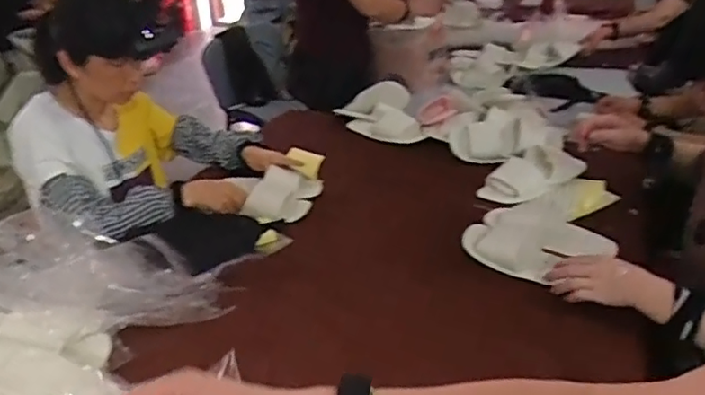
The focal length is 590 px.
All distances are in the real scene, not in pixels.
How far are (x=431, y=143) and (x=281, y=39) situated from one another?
3.468ft

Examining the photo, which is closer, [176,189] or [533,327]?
[533,327]

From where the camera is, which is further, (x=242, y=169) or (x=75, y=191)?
(x=242, y=169)

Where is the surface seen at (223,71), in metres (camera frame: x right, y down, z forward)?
(-0.565, -0.553, 2.587)

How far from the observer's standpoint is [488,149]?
139.8 cm

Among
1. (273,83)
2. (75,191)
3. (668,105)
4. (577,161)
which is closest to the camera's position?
(75,191)

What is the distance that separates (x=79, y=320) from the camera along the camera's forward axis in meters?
0.773

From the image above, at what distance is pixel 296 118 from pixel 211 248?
530 millimetres

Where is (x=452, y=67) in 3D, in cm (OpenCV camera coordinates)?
(39.3, -50.9, 231.3)

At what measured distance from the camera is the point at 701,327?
0.835 meters

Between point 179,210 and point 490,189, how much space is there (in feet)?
2.079

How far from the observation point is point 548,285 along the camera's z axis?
96.4 cm

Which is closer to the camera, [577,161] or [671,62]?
[671,62]

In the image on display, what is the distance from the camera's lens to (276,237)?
1.149 meters

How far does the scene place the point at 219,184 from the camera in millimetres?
1218

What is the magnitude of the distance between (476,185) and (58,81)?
3.004 feet

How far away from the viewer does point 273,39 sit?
2332 mm

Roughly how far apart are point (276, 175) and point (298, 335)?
0.378m

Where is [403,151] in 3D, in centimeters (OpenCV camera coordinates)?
(12.8, -11.6, 148.6)

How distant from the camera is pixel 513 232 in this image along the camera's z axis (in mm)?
1106

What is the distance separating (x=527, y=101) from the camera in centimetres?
184.1

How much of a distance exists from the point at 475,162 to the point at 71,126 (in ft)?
3.001

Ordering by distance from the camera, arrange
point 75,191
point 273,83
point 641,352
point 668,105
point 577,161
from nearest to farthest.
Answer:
1. point 641,352
2. point 75,191
3. point 577,161
4. point 668,105
5. point 273,83
